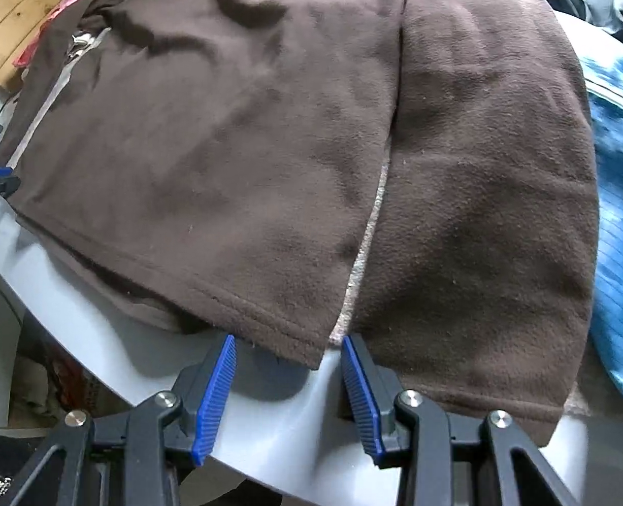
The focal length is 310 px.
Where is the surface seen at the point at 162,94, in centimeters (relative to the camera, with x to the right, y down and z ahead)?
(-9.0, -10.0, 16.0)

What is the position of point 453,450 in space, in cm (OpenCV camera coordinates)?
(3.8, 5.0, 6.2)

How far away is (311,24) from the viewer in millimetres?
155

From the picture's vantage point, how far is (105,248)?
12.7 centimetres

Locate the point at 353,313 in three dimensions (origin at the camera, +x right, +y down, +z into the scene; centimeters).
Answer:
(1.6, 2.3, 11.7)

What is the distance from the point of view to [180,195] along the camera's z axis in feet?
0.433

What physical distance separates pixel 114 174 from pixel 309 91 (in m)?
0.115

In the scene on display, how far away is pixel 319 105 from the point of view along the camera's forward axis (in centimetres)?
13.4

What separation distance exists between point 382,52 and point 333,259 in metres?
0.118

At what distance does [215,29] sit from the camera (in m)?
0.179

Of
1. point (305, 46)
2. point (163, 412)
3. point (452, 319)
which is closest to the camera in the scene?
point (163, 412)

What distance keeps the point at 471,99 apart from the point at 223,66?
13.8cm

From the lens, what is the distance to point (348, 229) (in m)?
0.118

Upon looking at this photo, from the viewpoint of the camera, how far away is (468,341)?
98 millimetres

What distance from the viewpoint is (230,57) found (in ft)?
0.526

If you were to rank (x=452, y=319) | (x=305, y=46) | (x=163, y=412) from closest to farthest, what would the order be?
(x=163, y=412)
(x=452, y=319)
(x=305, y=46)

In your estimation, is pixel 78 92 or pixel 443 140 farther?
pixel 78 92

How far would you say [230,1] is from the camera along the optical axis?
18.5cm

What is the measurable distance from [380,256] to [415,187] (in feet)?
0.102

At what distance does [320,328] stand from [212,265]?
0.154 ft

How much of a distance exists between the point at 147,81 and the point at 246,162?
11.9 centimetres

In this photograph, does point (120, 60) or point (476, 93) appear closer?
point (476, 93)

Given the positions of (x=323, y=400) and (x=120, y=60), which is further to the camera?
(x=120, y=60)
